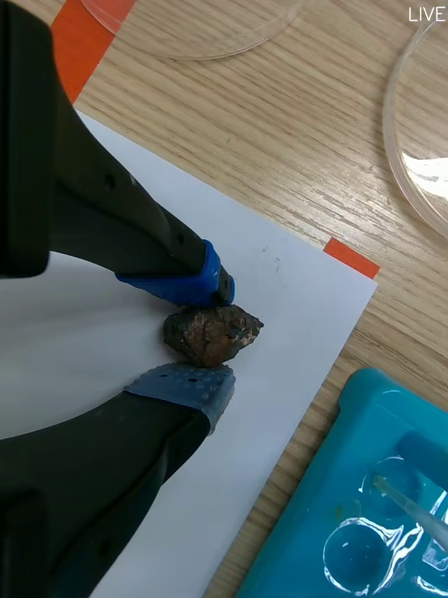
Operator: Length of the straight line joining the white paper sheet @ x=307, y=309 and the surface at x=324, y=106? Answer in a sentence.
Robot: I get 2.7 inches.
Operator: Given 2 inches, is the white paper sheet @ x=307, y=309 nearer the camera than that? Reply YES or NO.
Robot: NO
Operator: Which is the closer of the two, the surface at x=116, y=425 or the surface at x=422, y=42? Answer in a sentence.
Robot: It's the surface at x=116, y=425.
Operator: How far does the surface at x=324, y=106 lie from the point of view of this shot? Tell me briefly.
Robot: Maybe 4.8 inches.
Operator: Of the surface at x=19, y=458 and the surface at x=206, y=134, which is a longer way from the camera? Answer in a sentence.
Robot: It's the surface at x=206, y=134.
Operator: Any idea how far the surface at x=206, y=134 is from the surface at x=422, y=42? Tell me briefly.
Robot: Somewhere around 3.1 inches.
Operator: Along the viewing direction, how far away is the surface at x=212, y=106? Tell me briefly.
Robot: Depth: 4.7 inches.
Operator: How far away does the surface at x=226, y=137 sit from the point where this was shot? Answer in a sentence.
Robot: I'd say 4.7 inches.
